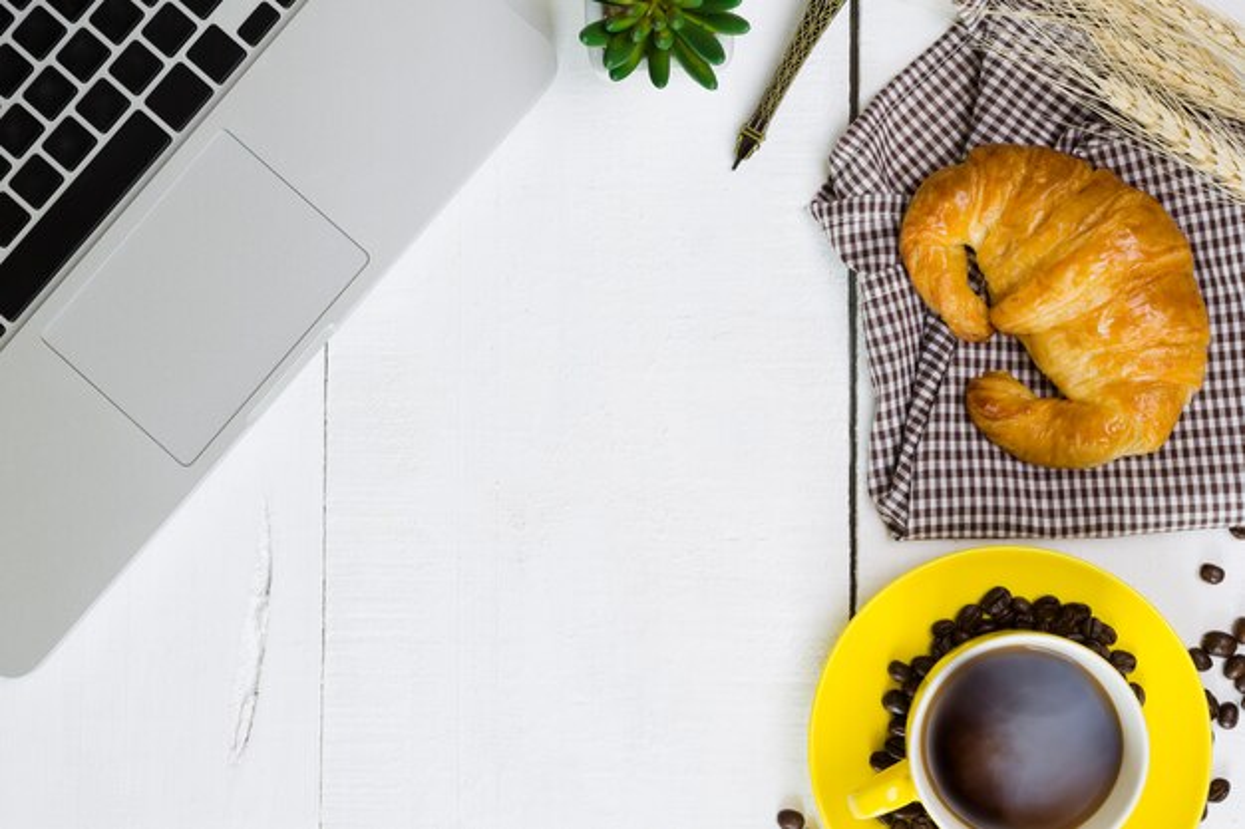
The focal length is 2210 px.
**Question:** How wide is the croissant, for grasping purposes?
A. 164 mm
B. 37 mm
C. 61 mm
D. 100 mm
**Answer:** D

